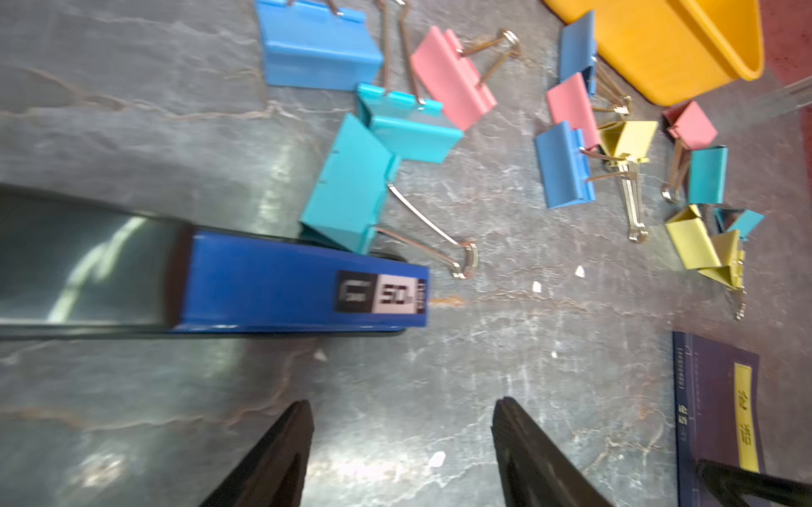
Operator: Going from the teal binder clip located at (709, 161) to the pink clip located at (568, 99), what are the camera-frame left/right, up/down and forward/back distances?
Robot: 18 centimeters to the left / 2 centimeters up / 7 centimeters back
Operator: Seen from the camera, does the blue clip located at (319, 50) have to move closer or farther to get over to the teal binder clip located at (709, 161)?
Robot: Farther
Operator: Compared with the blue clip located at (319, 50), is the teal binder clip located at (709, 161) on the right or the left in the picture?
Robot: Right
